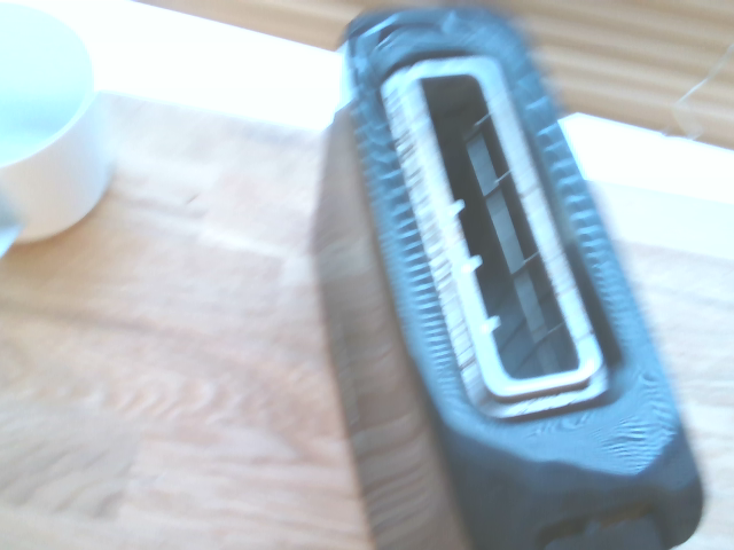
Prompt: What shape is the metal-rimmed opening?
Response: A long rectangle with rounded corners.

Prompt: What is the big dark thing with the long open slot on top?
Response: A toaster.

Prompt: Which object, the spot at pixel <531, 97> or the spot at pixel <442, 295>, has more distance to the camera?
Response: the spot at pixel <531, 97>

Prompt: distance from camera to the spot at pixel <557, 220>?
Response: 24.4 cm

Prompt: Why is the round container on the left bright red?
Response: It isn't red; it's white.

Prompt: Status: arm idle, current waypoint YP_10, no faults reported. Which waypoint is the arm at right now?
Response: The arm is at waypoint YP_10.

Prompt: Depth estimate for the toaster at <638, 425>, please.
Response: 21.1 cm

